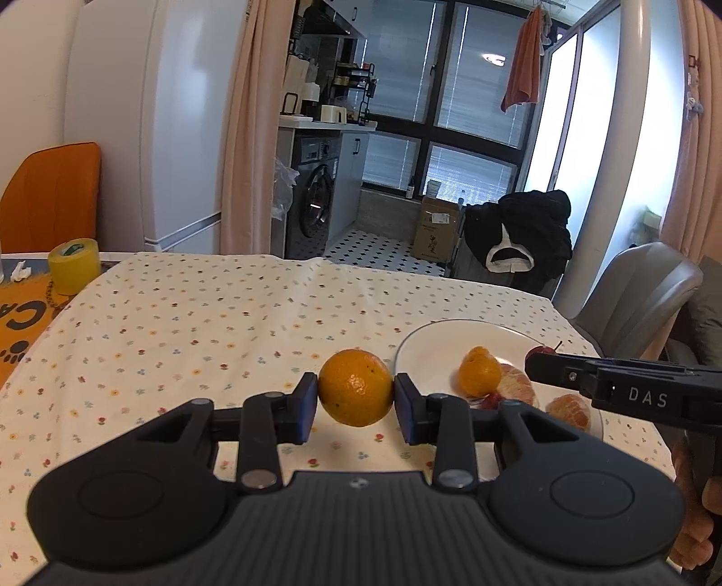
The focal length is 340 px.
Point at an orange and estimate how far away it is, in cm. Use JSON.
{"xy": [354, 381], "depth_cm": 14.5}
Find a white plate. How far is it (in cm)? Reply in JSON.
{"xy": [429, 354], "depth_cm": 31.2}
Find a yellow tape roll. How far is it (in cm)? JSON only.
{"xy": [73, 263], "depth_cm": 31.5}
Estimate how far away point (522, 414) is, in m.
0.09
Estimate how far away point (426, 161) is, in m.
2.56
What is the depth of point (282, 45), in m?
0.92
